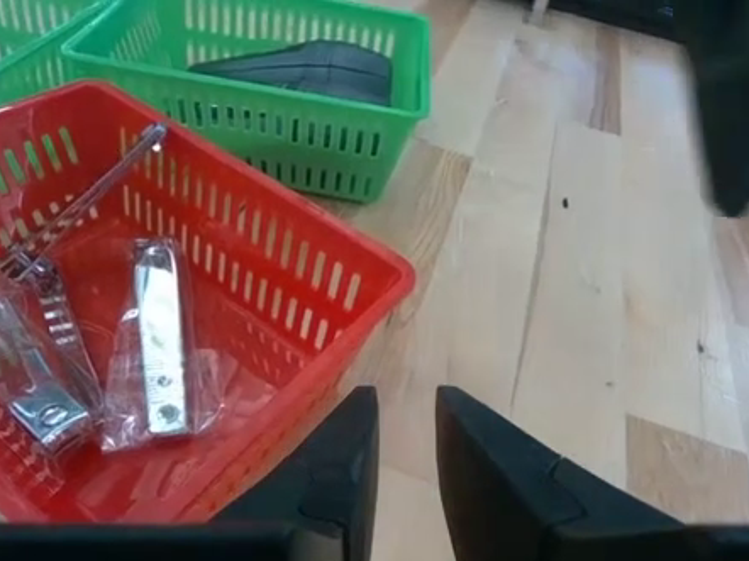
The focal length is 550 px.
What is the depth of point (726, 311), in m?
0.258
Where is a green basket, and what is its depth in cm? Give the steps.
Pixel: (324, 143)
Opposite edges: (65, 52), (426, 114)
Size in the image = √((426 − 65)² + (114 − 52)²) = 366 px
True size ≈ 14.7 cm
Depth = focal length × true size ÷ size in the image = 550 × 14.7 ÷ 366 = 22.1 cm
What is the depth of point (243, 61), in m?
0.282
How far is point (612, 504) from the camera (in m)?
0.062
